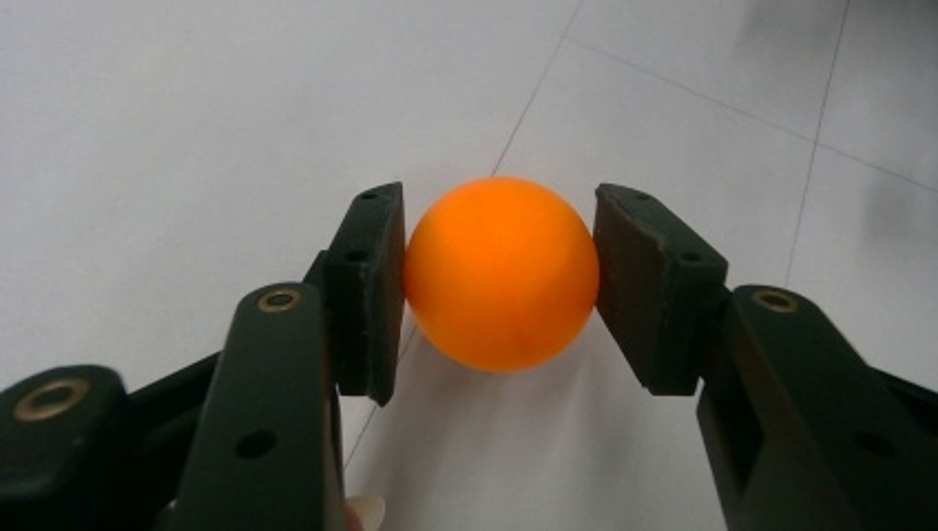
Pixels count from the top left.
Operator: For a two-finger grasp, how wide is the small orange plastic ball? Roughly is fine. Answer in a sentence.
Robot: The real-world width of the small orange plastic ball is close to 4 centimetres.
